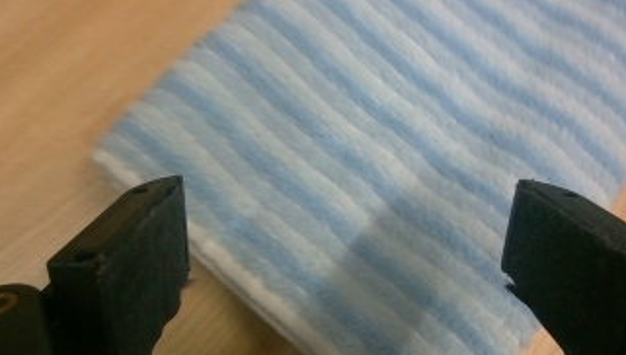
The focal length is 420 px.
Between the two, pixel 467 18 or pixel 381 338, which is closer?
pixel 381 338

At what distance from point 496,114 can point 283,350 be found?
108 millimetres

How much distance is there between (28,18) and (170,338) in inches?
5.02

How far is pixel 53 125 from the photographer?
146 millimetres

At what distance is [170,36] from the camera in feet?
0.522

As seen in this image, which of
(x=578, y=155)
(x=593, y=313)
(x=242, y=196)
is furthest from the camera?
(x=578, y=155)

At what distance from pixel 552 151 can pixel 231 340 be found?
124 millimetres

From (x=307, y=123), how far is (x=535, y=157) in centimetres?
7.8

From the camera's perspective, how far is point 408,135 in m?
0.144

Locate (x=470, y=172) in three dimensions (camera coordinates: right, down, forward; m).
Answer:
(0.053, -0.002, 0.142)

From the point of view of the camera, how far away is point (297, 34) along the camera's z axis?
0.147 meters

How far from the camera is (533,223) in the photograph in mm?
88

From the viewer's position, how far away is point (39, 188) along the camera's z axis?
0.140 m

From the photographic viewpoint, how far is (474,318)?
0.123 m

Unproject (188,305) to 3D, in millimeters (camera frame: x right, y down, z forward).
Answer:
(-40, 41, 135)

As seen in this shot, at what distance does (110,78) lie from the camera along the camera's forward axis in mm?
152

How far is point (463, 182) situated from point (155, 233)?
10.0 cm

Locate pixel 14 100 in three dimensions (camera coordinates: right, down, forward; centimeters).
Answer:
(-10.5, -2.7, 14.7)

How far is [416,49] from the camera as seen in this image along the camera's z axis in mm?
152

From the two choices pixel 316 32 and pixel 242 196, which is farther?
pixel 316 32

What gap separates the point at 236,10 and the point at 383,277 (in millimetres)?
103

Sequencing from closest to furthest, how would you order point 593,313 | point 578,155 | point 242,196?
point 593,313
point 242,196
point 578,155

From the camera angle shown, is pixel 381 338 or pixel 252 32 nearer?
pixel 381 338
